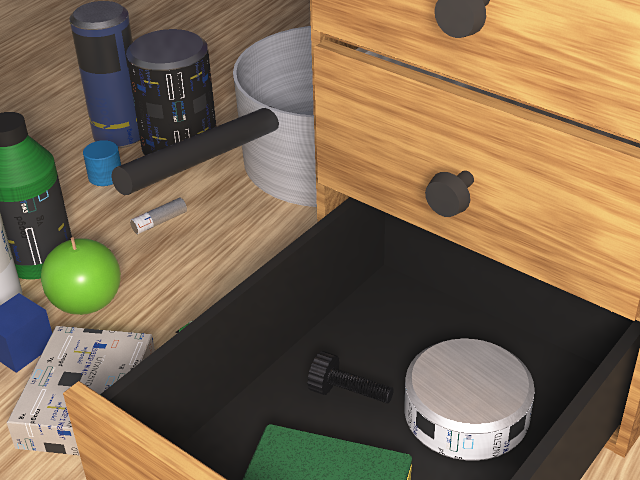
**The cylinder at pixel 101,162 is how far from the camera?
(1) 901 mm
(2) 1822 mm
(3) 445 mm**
1

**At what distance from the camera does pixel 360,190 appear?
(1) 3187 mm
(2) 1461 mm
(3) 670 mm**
3

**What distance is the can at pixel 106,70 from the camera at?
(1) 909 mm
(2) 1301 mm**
1

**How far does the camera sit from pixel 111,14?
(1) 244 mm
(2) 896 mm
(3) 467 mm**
2

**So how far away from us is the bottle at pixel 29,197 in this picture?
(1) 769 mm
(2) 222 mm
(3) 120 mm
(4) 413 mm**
1

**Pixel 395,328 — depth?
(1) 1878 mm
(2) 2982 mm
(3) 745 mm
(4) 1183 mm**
3

